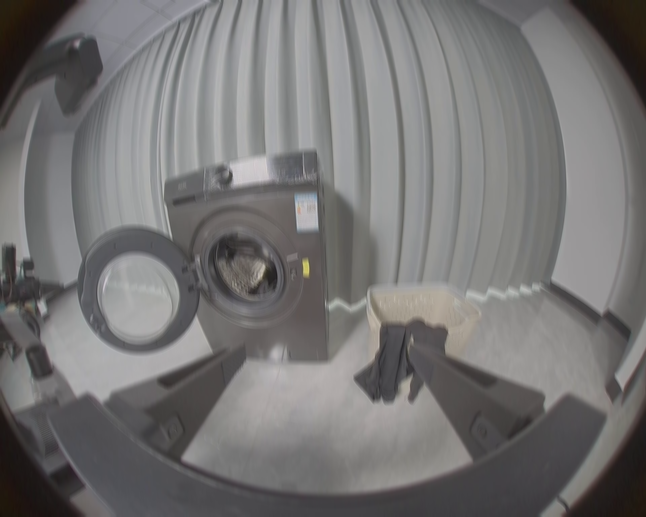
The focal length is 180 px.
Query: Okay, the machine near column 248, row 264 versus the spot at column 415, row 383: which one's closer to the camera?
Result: The spot at column 415, row 383.
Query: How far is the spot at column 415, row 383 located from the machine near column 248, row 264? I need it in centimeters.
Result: About 89.9 centimeters.
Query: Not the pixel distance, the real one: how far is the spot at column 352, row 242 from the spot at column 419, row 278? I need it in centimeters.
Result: About 52.0 centimeters.
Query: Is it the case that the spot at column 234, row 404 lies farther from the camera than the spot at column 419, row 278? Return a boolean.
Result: False
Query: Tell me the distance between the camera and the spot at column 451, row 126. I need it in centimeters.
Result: About 73.6 centimeters.
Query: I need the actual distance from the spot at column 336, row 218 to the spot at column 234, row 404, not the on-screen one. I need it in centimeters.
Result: About 102.6 centimeters.
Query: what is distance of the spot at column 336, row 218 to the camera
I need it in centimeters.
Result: About 100.0 centimeters.
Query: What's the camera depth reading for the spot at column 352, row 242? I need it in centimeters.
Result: About 103.4 centimeters.
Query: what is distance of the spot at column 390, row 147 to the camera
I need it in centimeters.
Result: About 83.4 centimeters.
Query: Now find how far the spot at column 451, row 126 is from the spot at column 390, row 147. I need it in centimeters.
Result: About 43.8 centimeters.
